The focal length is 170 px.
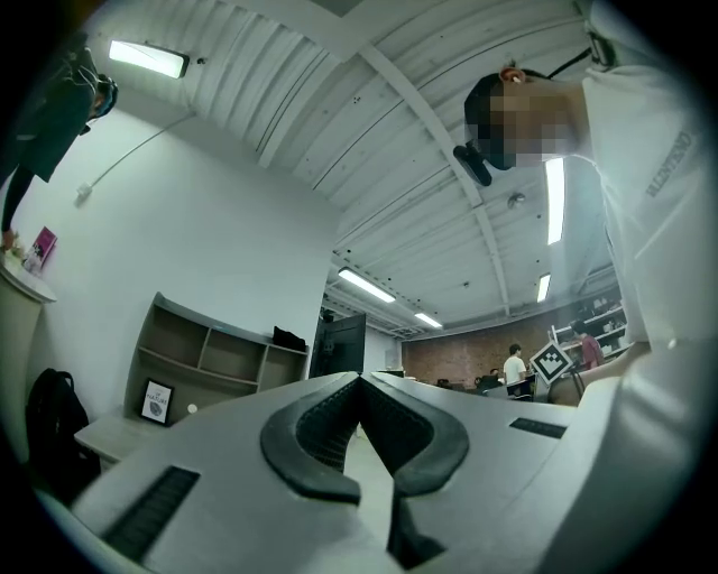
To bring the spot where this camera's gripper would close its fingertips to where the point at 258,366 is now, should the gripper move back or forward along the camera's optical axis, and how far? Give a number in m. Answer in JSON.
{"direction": "forward", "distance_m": 0.759}

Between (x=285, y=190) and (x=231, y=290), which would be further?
(x=285, y=190)

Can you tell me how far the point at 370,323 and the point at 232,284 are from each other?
4.134m

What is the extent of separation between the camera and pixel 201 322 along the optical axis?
64.8cm

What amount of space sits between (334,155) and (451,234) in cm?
173.5

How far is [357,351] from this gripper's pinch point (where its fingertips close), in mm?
1325

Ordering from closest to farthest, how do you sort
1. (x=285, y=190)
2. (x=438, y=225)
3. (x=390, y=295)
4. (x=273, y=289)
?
1. (x=273, y=289)
2. (x=285, y=190)
3. (x=438, y=225)
4. (x=390, y=295)

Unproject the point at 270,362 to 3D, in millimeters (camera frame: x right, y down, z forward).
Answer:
(-526, 479, 927)

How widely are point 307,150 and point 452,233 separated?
78.17 inches

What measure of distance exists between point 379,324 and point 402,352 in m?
1.640

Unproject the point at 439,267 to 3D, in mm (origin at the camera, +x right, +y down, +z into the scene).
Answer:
(1400, -307, 2661)

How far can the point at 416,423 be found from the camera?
0.058 metres

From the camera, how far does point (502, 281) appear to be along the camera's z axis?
7.991 feet

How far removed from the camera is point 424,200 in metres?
1.688

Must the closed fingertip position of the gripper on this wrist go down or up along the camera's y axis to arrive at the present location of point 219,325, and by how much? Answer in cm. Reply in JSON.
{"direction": "down", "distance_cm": 17.2}

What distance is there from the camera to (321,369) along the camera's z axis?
1.562 metres

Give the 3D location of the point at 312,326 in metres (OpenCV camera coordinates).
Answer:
(-0.325, 0.308, 1.214)

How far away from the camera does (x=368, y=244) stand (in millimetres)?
2412

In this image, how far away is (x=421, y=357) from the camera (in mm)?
5007

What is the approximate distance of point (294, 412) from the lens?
0.062m

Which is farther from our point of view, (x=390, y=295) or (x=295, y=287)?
(x=390, y=295)

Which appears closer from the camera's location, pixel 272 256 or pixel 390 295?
pixel 272 256

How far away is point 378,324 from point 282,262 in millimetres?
4063

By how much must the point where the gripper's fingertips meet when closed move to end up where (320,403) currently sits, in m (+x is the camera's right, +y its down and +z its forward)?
(-0.025, 0.004, -0.038)

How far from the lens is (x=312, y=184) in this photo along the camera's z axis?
1.650m

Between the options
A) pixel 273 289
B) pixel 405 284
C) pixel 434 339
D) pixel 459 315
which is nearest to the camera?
pixel 273 289

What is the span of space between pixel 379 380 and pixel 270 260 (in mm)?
1226
